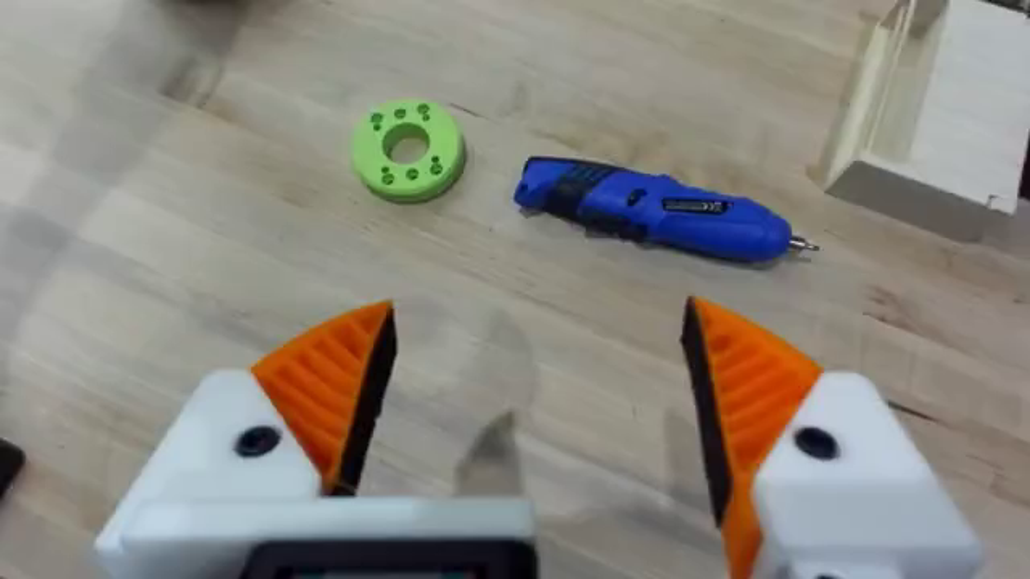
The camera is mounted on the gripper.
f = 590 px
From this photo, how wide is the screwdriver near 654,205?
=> About 5.1 cm
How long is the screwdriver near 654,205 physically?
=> About 22.3 cm
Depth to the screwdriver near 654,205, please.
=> About 42.7 cm
